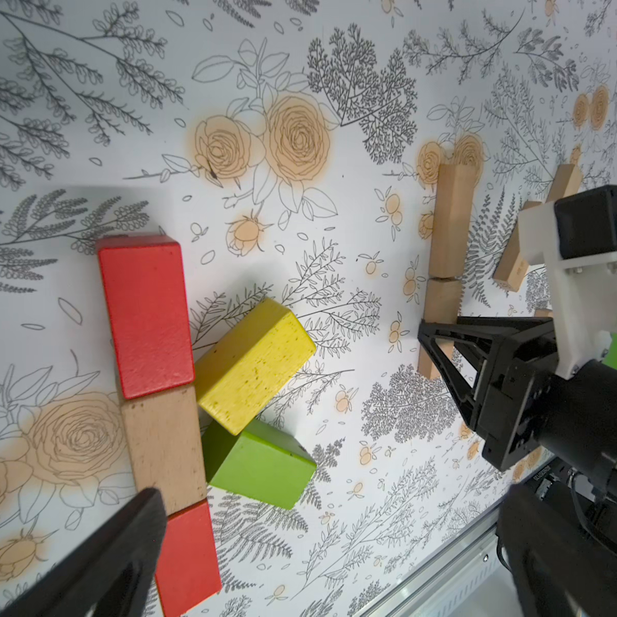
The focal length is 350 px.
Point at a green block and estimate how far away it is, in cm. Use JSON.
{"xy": [258, 464], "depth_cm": 18.3}
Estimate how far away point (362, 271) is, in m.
0.23
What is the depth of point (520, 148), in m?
0.30
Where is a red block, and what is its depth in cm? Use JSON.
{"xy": [139, 260], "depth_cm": 13.1}
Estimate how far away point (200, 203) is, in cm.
16.5
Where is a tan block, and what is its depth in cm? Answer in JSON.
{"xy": [163, 414], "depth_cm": 14.9}
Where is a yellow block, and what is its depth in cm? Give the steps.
Position in the image: (255, 358)
Edge pixels: (223, 337), (279, 391)
Span in the image = √((279 - 223)² + (391 - 337)²) = 78 px
True span ≈ 3.9 cm
Depth = focal length × true span / span in the image = 350 × 3.9 / 78 = 17.5 cm
